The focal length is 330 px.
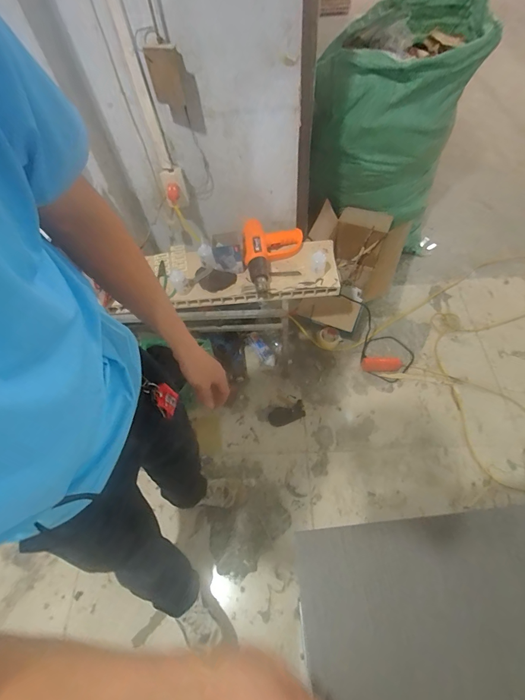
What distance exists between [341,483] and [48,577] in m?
1.099

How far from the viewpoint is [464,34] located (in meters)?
1.166

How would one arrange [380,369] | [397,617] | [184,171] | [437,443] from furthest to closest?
[380,369]
[437,443]
[184,171]
[397,617]

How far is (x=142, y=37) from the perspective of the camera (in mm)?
731

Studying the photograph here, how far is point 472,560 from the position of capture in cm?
41.5

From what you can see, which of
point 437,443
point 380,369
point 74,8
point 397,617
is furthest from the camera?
point 380,369

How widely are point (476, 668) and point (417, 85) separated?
136.5 cm

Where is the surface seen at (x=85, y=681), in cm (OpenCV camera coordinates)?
(-16.1, 30.3, 30.5)

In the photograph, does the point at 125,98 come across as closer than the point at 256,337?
Yes

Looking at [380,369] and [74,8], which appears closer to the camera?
[74,8]

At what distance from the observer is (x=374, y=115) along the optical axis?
44.37 inches

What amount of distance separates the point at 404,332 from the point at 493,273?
1.723 feet

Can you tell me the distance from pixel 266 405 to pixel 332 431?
11.36 inches

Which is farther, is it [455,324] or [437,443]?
[455,324]

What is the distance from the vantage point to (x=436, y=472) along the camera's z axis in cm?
122.6

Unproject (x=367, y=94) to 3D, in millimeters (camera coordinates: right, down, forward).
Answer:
(343, -833, 1089)

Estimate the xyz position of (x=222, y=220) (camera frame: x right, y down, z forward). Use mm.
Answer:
(-142, -457, 1184)

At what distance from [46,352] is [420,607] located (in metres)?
0.501

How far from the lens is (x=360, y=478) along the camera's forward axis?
1250 mm

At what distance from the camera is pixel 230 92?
0.869 meters

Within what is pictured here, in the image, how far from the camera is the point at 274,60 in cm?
80.5

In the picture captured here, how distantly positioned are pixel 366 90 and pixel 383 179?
35.9 cm

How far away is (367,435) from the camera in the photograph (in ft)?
4.268
